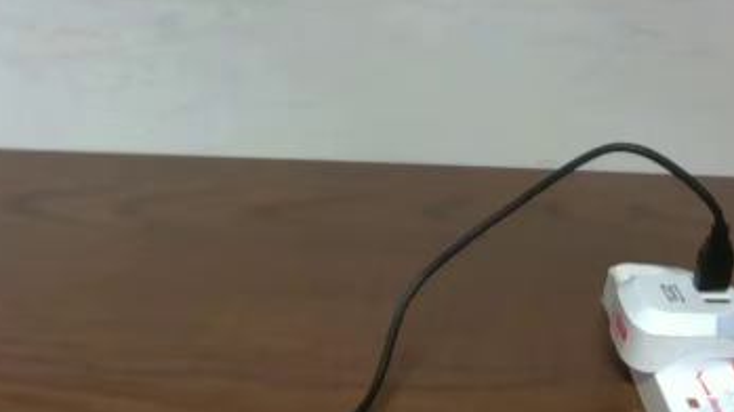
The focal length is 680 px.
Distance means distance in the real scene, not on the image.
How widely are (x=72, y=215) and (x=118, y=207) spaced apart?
0.034 meters

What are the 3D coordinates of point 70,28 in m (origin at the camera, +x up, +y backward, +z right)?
(0.147, -0.602, -0.246)

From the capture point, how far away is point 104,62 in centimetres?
61.1

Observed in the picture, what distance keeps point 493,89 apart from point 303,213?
198 mm

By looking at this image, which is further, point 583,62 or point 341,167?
point 341,167

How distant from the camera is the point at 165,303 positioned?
0.428m

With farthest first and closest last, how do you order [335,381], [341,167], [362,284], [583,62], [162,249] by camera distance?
[341,167] → [583,62] → [162,249] → [362,284] → [335,381]

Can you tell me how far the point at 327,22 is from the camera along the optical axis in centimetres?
58.0

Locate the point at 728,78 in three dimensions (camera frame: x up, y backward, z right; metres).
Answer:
(0.108, -0.569, 0.309)

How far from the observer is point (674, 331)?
0.315m

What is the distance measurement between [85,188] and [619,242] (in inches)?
16.90

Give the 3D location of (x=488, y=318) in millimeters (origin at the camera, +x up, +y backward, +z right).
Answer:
(-69, -409, 75)

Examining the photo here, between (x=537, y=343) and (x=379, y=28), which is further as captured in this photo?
(x=379, y=28)

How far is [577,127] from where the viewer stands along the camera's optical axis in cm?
60.0

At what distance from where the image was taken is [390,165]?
62.4 centimetres

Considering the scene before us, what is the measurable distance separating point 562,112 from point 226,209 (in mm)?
298

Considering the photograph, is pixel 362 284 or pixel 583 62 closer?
pixel 362 284

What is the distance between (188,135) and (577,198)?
34.7 cm

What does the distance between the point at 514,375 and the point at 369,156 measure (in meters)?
0.310

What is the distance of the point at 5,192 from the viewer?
57.4cm

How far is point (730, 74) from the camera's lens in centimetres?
56.8

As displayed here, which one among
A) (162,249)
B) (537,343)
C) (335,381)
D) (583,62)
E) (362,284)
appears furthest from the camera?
(583,62)

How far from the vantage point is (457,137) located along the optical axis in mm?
614
